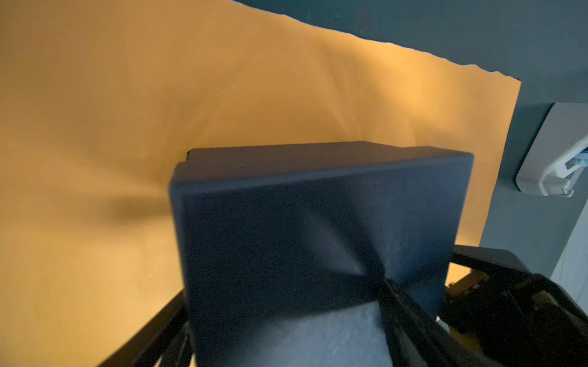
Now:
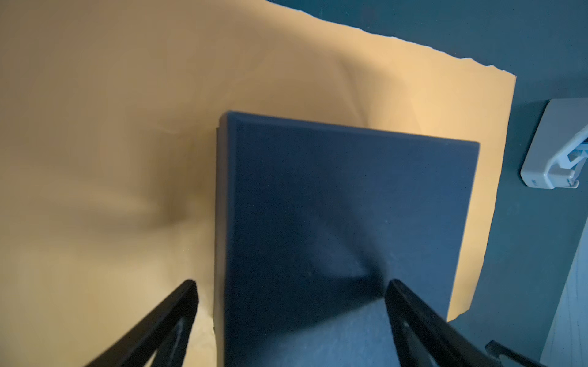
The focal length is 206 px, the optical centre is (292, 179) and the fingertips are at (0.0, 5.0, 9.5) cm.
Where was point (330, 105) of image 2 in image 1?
[317, 114]
